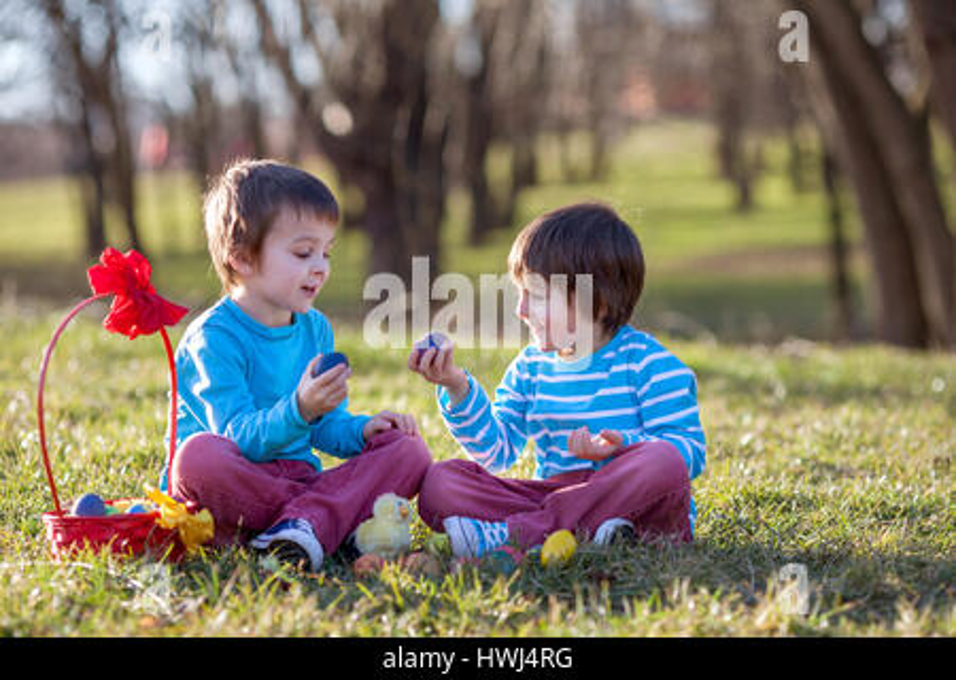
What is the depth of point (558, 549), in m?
2.71
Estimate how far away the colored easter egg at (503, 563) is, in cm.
272.7
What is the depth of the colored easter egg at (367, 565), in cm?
269.5
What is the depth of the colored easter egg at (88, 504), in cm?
271.7
